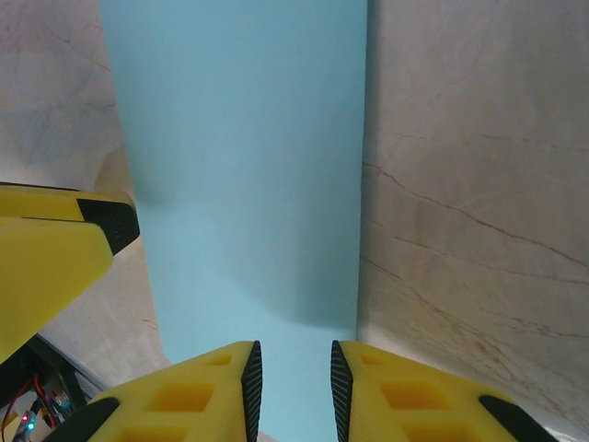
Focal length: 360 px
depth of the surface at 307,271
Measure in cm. 10.6 cm
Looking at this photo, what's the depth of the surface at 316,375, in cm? 12.1 cm
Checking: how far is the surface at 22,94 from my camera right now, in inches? 6.9 in
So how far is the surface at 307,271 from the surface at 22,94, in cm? 17.0 cm
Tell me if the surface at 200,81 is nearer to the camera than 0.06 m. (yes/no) no
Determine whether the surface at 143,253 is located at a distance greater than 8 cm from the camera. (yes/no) yes
